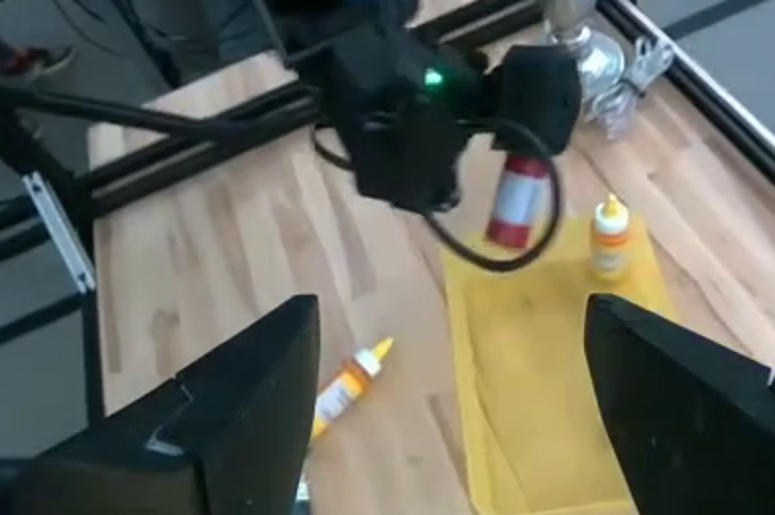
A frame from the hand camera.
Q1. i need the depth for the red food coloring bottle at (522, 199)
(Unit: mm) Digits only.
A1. 467

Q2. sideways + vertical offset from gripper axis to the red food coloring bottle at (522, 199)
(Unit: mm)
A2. 74 right, 95 down

